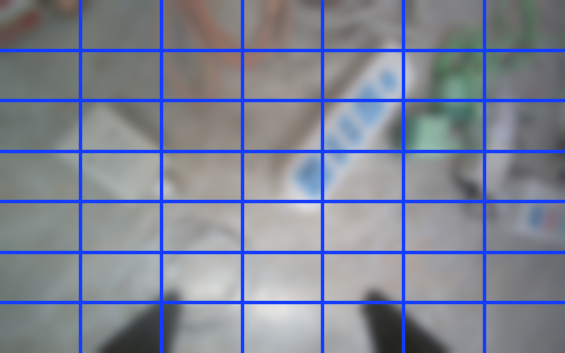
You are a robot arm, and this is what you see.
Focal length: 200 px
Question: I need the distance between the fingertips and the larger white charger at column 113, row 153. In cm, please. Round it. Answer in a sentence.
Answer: The larger white charger at column 113, row 153 sits 15 cm from the gripper's fingertips.

